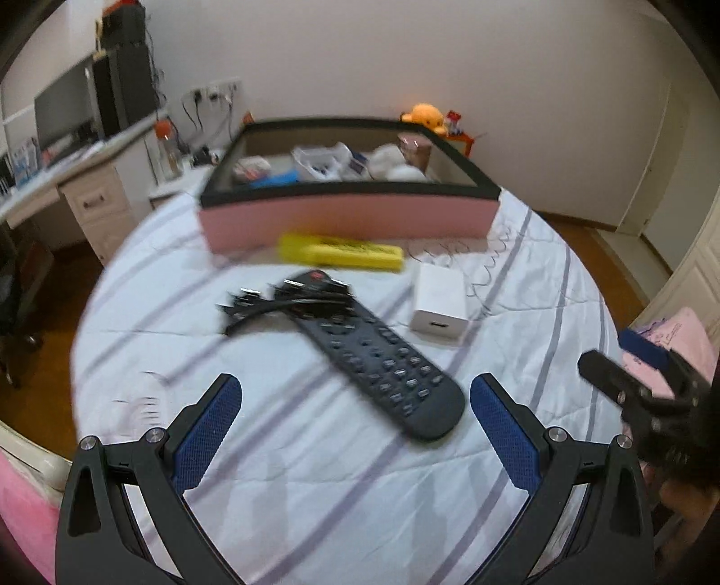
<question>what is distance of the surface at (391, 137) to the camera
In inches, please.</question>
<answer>Depth: 15.1 inches.</answer>
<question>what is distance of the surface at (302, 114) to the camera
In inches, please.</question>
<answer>Depth: 42.1 inches.</answer>
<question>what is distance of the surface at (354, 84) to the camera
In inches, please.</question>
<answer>Depth: 39.1 inches.</answer>
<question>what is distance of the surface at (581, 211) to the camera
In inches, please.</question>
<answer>Depth: 68.4 inches.</answer>
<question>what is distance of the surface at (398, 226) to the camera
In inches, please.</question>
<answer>Depth: 9.6 inches.</answer>
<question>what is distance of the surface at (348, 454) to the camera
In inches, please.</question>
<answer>Depth: 5.2 inches.</answer>
